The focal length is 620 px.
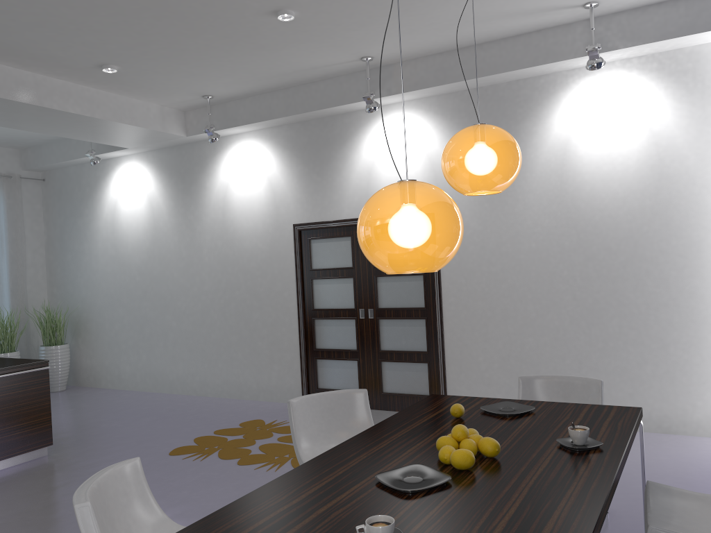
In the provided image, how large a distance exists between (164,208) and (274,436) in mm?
3695

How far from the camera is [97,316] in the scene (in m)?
8.73

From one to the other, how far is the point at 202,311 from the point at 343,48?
383cm

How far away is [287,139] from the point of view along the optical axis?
7022mm

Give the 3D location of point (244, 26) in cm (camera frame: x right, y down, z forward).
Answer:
(-88, -191, 488)

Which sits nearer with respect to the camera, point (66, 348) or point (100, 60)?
point (100, 60)

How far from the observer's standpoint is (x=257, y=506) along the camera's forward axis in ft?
6.69

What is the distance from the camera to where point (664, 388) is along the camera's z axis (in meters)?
5.19

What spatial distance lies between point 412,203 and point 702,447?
13.6ft

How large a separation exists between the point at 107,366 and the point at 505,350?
5690 millimetres

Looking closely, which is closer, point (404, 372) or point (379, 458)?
point (379, 458)

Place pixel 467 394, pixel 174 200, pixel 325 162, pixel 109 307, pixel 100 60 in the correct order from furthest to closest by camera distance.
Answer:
1. pixel 109 307
2. pixel 174 200
3. pixel 325 162
4. pixel 467 394
5. pixel 100 60

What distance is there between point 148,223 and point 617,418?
6754 mm

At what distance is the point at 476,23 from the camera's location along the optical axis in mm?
5094

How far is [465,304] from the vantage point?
6.03 metres

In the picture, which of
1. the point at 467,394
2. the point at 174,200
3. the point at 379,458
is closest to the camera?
the point at 379,458

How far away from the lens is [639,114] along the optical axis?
5222 millimetres

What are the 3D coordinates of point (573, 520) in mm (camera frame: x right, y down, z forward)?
(638, 744, 1804)

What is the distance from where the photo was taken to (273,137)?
712 cm

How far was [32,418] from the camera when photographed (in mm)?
5359

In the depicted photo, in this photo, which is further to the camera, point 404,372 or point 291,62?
point 404,372

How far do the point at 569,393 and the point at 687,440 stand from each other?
1933 mm

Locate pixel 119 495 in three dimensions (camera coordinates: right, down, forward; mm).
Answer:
(-933, 909, 2438)
